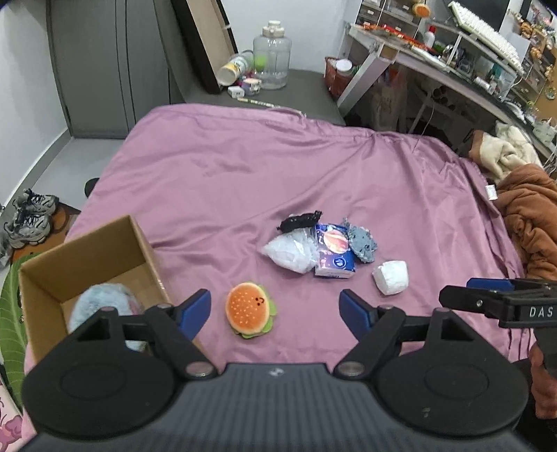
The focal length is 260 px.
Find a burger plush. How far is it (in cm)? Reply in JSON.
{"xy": [249, 310], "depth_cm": 26.8}
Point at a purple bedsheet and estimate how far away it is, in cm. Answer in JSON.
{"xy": [265, 167], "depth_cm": 44.3}
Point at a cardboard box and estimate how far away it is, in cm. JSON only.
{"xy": [87, 257], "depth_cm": 23.6}
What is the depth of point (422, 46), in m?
0.606
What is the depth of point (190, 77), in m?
0.616
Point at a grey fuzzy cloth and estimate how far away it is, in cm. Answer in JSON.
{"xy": [362, 242], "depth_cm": 35.3}
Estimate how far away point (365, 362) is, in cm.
6.1
